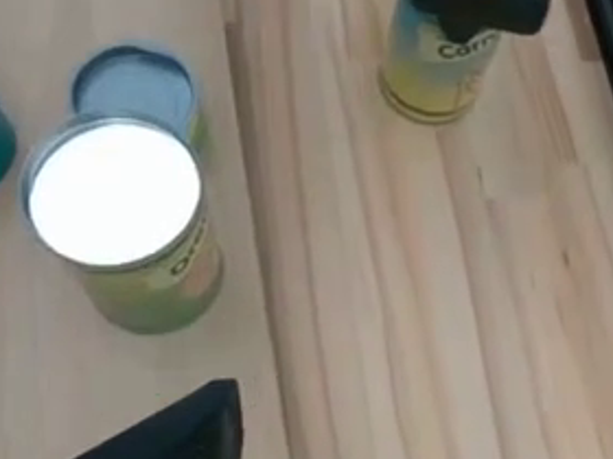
How far into the scene is point (386, 68), counting from the camera in metres?
0.454 m.
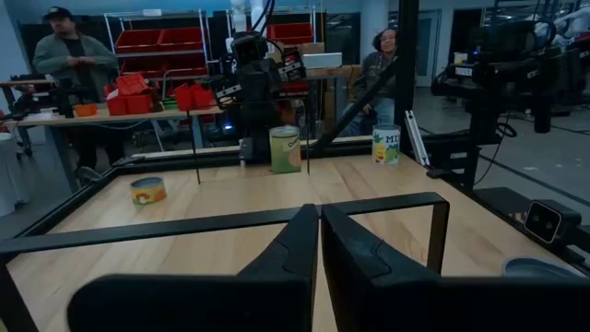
How far into the scene is point (330, 196), counting from the camera in metres?
0.562 m.
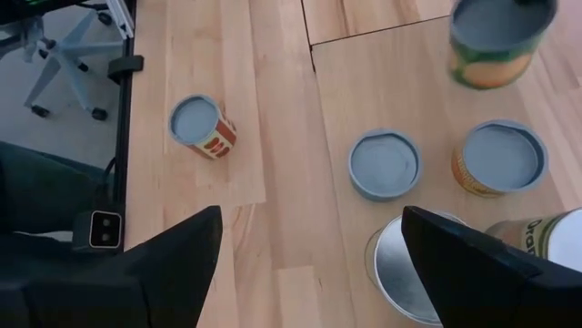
How far into the scene is point (287, 285), counting from the camera in metres?
0.326 m.
